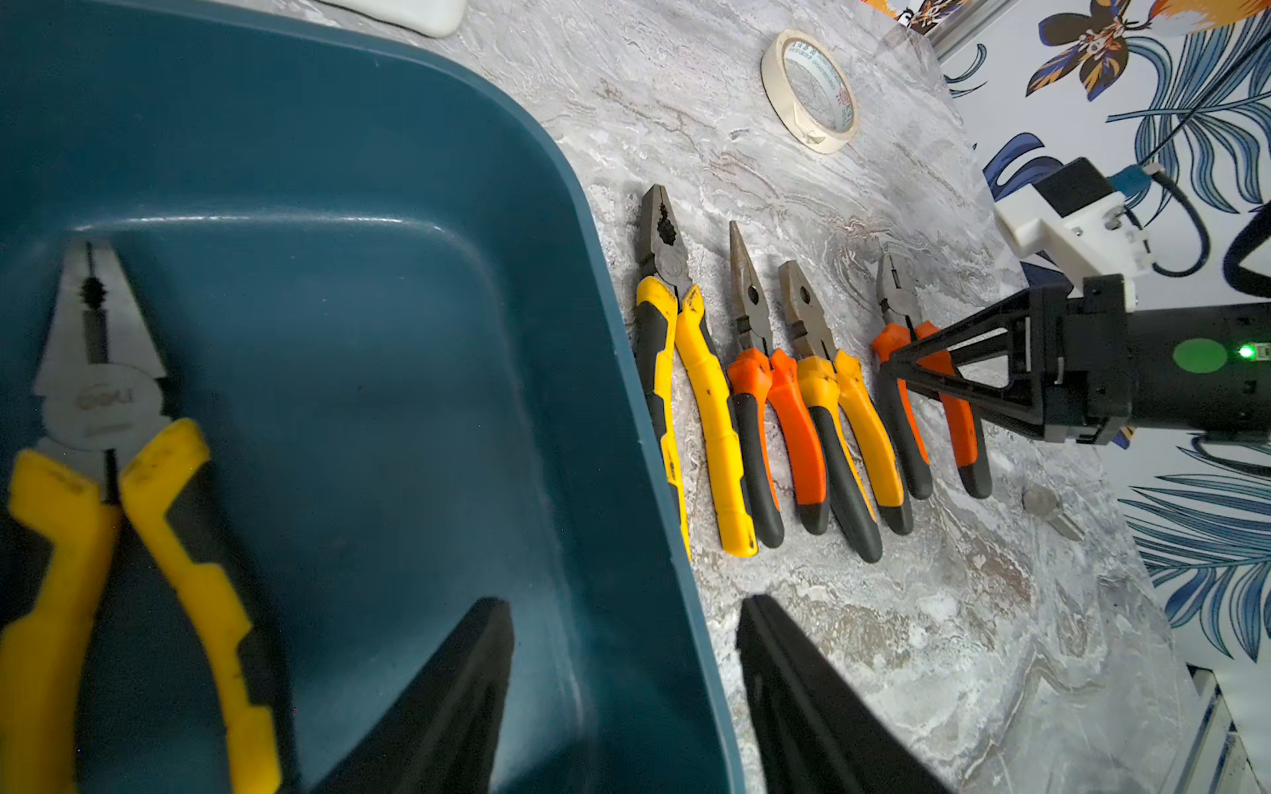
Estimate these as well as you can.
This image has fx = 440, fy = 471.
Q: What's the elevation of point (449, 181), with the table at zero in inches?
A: It's 1.2 in up.
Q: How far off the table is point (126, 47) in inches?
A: It's 2.2 in up.
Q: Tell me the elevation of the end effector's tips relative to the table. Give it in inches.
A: The drop is 3.1 in.
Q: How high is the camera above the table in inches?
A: It's 6.8 in up.
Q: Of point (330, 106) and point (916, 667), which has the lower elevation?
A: Point (916, 667) is lower.
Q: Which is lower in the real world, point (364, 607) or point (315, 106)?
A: Point (364, 607) is lower.
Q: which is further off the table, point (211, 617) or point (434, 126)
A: Point (434, 126) is higher.
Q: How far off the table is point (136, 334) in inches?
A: It's 0.6 in up.
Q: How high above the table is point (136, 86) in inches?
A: It's 1.8 in up.
